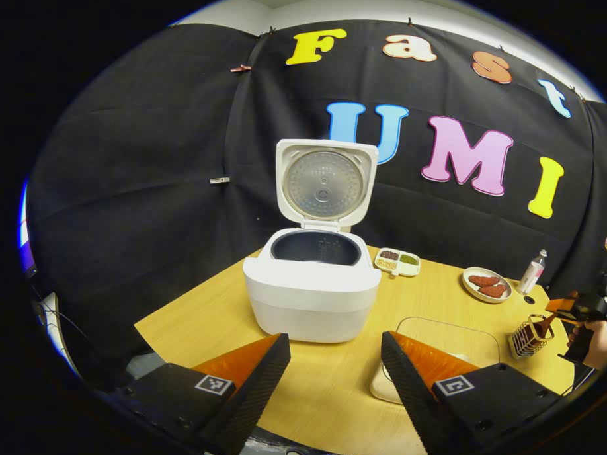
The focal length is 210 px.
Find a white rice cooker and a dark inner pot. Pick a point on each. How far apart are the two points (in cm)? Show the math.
White rice cooker: at (313, 276), depth ≈ 30.7 cm
Dark inner pot: at (309, 245), depth ≈ 55.5 cm
Difference across the image ≈ 5.7 cm
Depth difference = 55.5 − 30.7 = 24.8 cm
Distance = √(difference across the image² + depth difference²) = √(5.7² + 24.8²) = 25.4 cm
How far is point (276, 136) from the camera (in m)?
0.82
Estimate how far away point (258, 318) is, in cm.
34.9
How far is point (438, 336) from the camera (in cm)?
40.4
